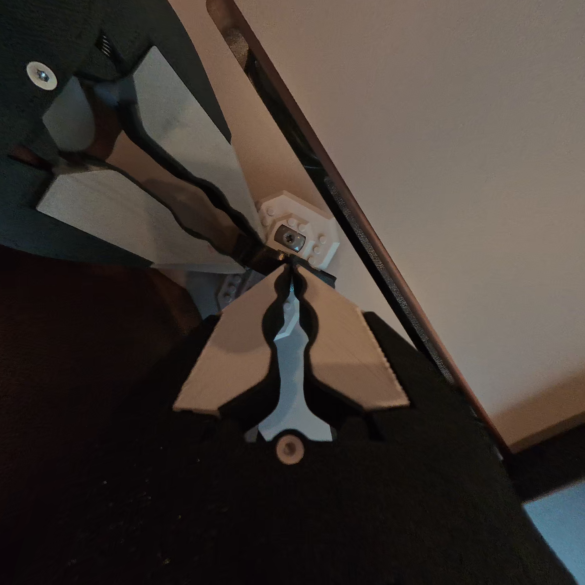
Which is nearer to us in this shot, the surface at <106, 326> or the surface at <565, 506>?
Answer: The surface at <106, 326> sits closer.
If you stretched a string from the surface at <218, 7> straight to the surface at <136, 98>, how long would it be?
Answer: Roughly 18.5 cm in a straight line.
Estimate the distance that separates the surface at <106, 326> and the surface at <432, 291>.
Answer: About 23.2 cm.
